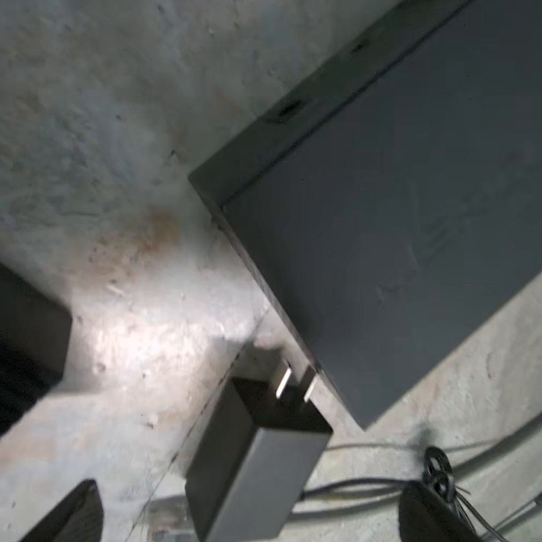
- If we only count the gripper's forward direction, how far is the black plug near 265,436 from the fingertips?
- 2.1 centimetres
